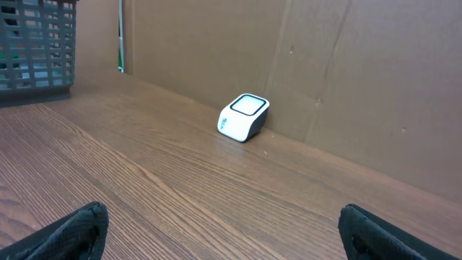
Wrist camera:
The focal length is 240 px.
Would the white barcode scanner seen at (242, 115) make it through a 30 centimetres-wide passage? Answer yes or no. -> yes
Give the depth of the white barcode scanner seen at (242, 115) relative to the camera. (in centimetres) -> ~56.8 centimetres
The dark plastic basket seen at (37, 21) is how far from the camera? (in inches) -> ~19.9 inches
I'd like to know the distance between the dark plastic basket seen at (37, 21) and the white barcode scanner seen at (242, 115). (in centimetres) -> ~49.8 centimetres
